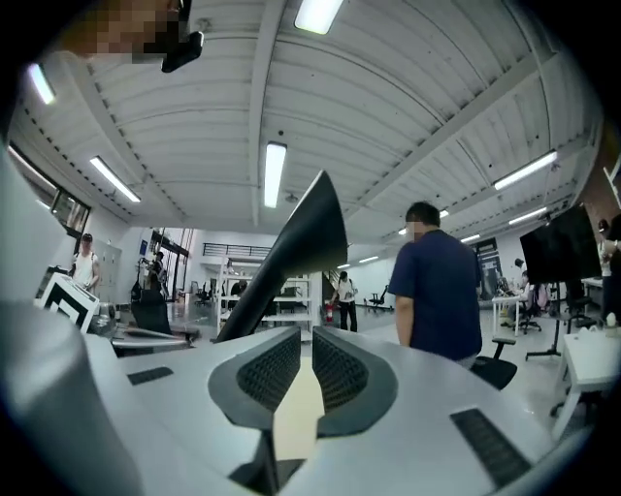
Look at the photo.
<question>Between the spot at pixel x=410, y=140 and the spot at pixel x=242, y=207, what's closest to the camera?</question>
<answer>the spot at pixel x=410, y=140</answer>
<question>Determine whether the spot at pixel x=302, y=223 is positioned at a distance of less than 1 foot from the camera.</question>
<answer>yes</answer>
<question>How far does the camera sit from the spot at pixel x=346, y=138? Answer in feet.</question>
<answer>5.0 feet</answer>
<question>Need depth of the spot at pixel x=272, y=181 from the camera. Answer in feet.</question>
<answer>5.9 feet</answer>
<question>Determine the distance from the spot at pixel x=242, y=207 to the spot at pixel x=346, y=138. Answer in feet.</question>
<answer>8.1 feet</answer>
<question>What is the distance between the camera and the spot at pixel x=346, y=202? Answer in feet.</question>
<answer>9.6 feet</answer>
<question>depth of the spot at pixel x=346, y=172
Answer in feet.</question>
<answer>7.0 feet</answer>
